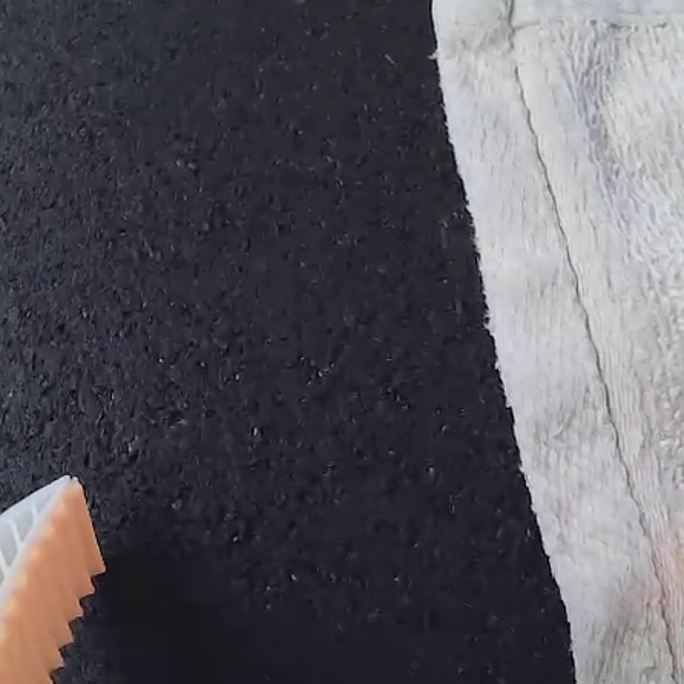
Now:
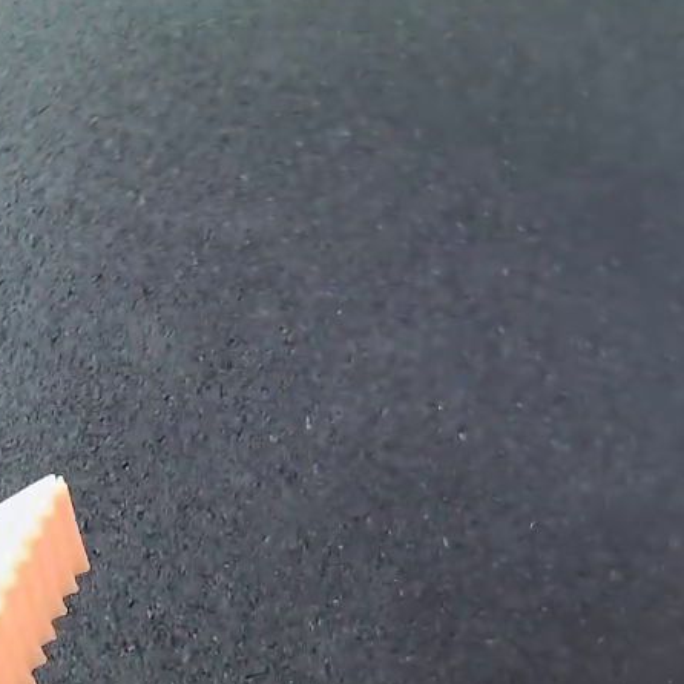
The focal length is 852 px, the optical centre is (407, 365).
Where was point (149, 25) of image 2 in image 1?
out of view
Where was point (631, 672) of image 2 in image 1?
out of view
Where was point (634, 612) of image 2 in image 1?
out of view
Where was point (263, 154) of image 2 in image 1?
out of view
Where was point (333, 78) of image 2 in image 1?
out of view
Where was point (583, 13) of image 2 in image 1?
out of view
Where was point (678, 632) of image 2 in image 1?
out of view
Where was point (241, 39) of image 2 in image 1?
out of view
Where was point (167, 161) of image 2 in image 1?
out of view
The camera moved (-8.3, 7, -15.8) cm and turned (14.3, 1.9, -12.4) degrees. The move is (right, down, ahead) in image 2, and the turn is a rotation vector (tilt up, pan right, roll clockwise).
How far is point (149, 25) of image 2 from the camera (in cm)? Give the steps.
Same point in image 1: out of view, so can't triangulate
Estimated depth ~ 31.0 cm
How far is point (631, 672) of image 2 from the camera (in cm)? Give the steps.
Same point in image 1: out of view, so can't triangulate
Estimated depth ~ 19.9 cm
